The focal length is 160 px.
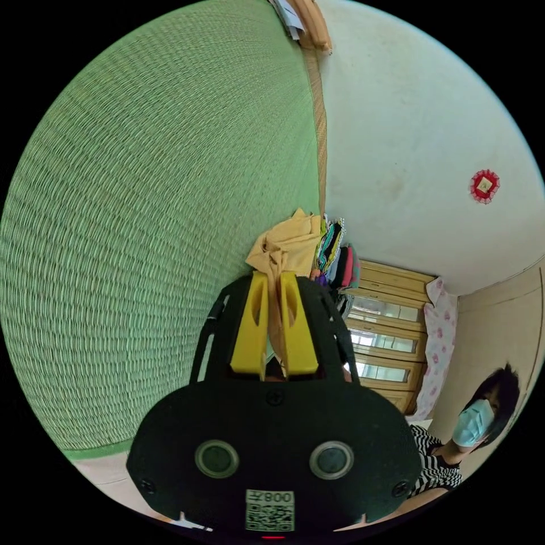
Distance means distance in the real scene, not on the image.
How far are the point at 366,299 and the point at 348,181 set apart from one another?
1403 mm

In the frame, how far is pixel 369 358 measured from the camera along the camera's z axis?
62.15 inches

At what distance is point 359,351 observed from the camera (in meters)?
1.628

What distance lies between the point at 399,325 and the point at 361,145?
1937 mm

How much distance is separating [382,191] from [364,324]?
1.460 m

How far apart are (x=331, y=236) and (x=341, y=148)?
61.3 cm

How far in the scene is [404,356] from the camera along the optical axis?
142.9 centimetres

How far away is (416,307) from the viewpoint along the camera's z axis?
1.516 m

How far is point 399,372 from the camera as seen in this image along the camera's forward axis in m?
1.414

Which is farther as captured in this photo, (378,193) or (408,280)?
(408,280)

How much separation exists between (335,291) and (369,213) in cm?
74.8

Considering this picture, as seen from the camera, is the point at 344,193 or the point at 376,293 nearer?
the point at 344,193

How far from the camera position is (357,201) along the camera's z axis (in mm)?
1024

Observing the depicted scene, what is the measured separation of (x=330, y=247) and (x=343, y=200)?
387mm

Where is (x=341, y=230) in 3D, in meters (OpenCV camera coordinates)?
(0.493, -0.347, 1.094)

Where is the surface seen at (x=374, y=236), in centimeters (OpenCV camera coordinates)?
(98.4, -40.0, 136.0)

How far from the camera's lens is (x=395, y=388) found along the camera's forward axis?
134.6cm

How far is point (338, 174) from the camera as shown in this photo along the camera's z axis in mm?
836

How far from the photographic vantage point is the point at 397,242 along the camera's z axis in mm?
1290

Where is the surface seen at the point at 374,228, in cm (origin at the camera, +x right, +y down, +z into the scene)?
(90.9, -44.4, 125.3)

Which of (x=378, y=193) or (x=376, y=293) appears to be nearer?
(x=378, y=193)
